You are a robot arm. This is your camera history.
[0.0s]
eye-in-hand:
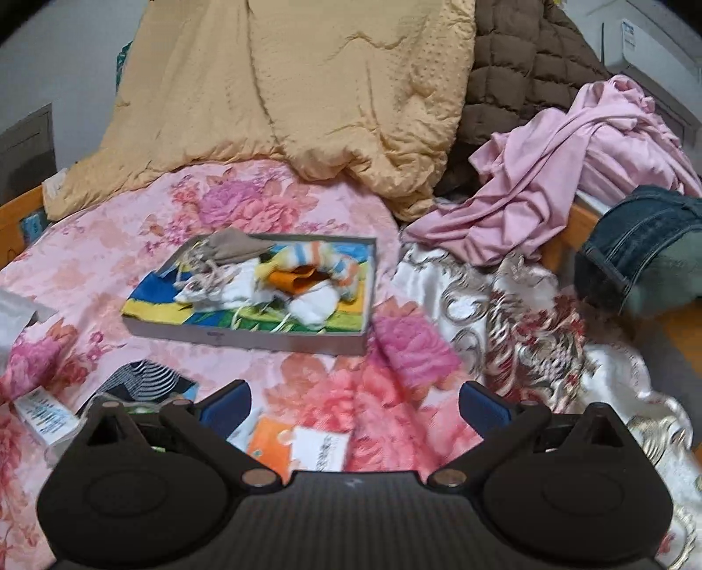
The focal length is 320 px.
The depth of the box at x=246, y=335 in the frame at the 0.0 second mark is 37.6 cm.
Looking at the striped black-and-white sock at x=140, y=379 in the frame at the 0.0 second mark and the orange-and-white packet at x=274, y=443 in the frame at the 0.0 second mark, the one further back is the striped black-and-white sock.
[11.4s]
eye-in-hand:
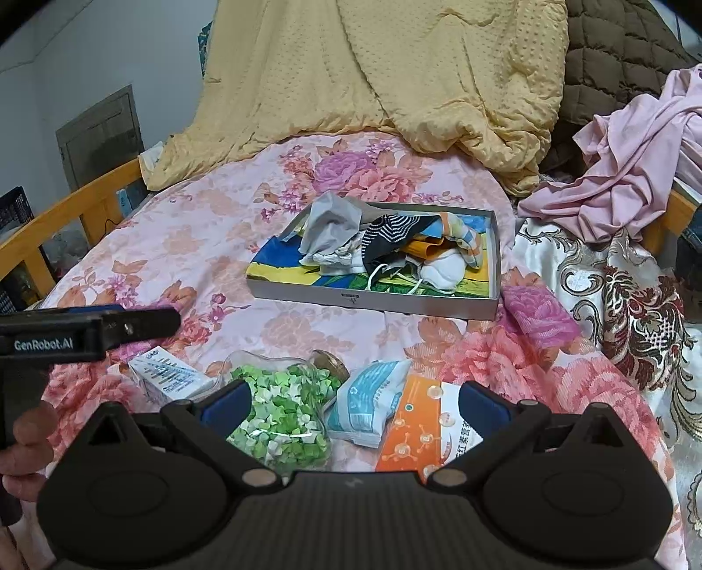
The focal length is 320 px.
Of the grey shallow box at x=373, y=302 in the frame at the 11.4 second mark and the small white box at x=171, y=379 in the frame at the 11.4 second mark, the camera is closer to the small white box.
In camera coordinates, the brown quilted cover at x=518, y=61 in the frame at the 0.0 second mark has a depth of 47.5 cm.
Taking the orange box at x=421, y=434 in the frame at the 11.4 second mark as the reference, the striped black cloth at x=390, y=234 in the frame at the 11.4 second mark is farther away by 20.6 cm.
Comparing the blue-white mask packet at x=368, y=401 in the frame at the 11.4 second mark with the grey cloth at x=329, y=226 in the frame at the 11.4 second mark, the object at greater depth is the grey cloth.
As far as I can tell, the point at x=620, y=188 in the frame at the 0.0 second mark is 33.3 cm from the camera.
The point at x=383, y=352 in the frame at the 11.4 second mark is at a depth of 36.5 cm.
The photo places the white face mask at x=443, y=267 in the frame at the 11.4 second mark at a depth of 44.1 cm.
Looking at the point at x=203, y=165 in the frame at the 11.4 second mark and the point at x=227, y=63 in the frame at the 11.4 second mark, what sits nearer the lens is the point at x=203, y=165 in the frame at the 11.4 second mark.
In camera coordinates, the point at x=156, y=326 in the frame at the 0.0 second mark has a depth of 38.3 cm.
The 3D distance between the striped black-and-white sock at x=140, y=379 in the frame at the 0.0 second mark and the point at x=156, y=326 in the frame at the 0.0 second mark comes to 10.0 cm.
